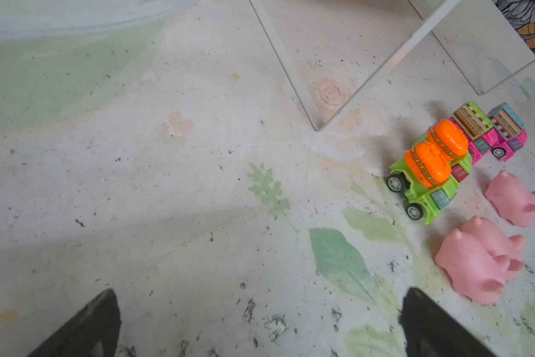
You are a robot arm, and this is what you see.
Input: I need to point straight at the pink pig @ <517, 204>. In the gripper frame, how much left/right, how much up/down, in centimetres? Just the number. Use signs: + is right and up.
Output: [22, -7]
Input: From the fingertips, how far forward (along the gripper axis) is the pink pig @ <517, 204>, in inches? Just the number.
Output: 5
